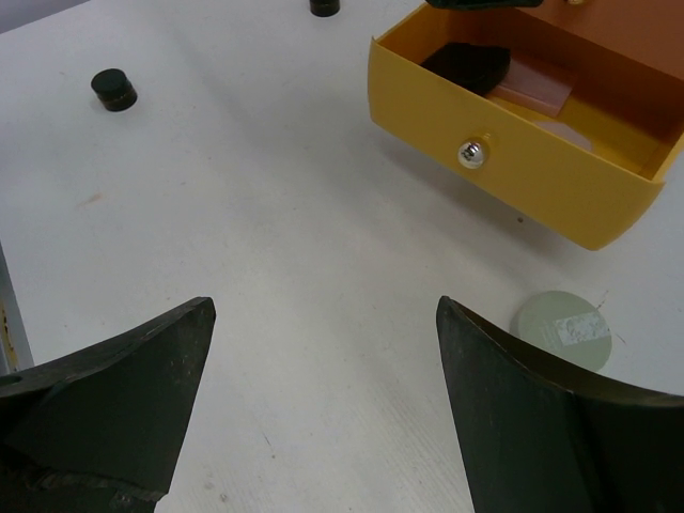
- Tell me the sideways distance I'd have to cover to line up with the yellow drawer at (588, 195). Report lengths in m.
- right 0.166 m
- How far ahead of your fingertips is the yellow drawer, counting only the way the gripper faces? Report lengths in m.
- 0.125 m
